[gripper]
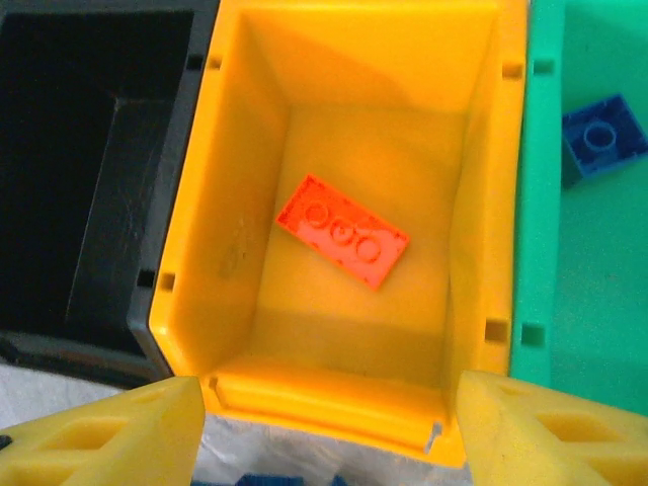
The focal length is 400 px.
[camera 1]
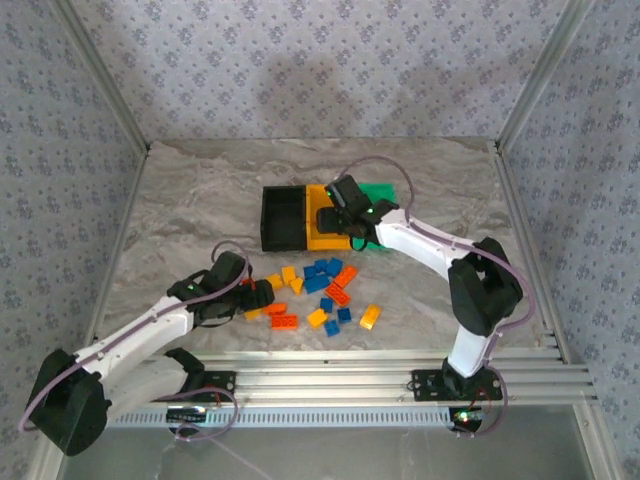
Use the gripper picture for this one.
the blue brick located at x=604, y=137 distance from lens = 7.0 inches
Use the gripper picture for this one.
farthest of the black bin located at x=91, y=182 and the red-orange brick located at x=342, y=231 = the black bin
